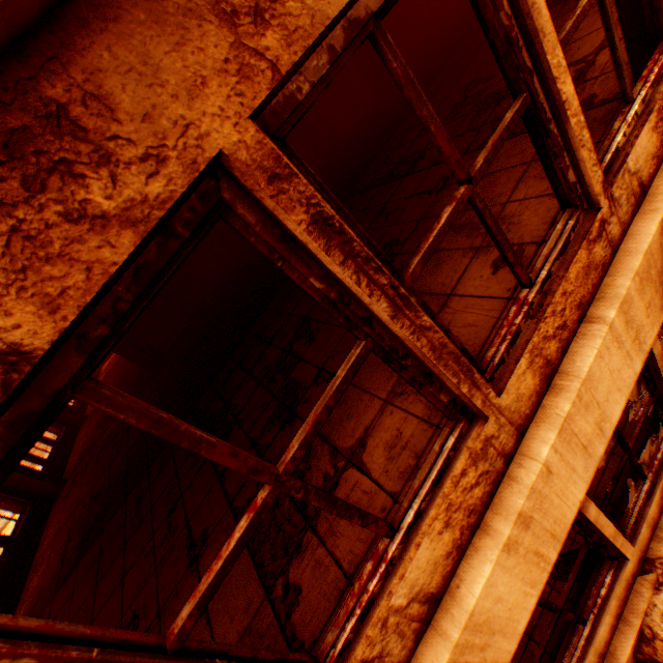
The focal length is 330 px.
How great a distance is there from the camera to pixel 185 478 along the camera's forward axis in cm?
442

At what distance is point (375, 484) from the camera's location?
92.8 inches

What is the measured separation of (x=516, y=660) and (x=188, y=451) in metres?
4.62

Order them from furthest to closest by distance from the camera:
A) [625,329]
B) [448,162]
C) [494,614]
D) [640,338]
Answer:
[640,338]
[625,329]
[494,614]
[448,162]

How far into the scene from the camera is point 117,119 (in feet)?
2.41

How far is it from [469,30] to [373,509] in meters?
10.3

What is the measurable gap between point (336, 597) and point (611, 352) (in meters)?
2.23

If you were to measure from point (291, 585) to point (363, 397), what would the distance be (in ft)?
4.84

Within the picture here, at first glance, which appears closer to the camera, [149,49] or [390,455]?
[149,49]

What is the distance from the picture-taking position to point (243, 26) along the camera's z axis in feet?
2.74

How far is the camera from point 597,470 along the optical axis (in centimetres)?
395

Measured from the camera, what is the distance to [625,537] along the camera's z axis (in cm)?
312

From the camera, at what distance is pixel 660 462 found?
3299mm

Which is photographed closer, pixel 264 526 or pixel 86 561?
pixel 264 526

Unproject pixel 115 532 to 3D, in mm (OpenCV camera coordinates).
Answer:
(-3227, 3011, 4953)

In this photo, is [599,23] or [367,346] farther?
[599,23]

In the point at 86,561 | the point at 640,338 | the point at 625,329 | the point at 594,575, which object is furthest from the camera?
the point at 86,561

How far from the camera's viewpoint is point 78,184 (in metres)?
0.72

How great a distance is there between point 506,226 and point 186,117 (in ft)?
9.67

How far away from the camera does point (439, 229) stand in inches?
54.6

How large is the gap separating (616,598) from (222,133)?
473 cm

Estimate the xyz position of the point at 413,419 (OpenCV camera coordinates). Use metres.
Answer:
(0.61, 0.65, 2.46)

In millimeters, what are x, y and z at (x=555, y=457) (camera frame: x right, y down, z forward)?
(1193, 670, 1764)
